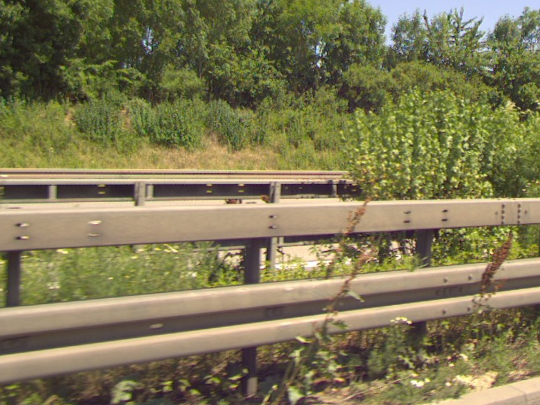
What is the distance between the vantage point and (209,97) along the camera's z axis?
31732 millimetres

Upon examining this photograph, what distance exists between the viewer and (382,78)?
3547 centimetres

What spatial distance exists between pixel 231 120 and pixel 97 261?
25.6 metres

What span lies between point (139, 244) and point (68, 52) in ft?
90.2

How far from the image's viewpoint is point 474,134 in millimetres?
6593

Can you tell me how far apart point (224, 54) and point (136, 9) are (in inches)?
190

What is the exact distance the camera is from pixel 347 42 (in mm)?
34914

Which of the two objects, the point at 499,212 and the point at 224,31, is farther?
the point at 224,31

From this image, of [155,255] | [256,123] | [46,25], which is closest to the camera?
[155,255]

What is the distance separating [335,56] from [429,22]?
8.13 metres

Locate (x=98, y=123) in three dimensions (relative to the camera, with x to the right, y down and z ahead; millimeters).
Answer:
(-7068, -3170, 26753)

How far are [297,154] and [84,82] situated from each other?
33.0 feet

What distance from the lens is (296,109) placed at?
3184 centimetres

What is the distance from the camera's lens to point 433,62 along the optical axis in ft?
135

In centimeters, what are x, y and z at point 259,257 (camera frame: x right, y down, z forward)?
(-10, 50, 616)

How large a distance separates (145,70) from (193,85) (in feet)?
7.69

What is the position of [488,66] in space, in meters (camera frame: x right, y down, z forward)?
(14.88, -8.86, 41.50)

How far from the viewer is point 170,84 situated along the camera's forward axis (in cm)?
3039

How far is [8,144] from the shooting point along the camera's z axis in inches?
965

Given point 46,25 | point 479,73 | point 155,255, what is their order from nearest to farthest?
point 155,255
point 46,25
point 479,73

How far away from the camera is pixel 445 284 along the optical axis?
4.21 meters

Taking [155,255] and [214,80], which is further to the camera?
[214,80]

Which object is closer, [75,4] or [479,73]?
[75,4]
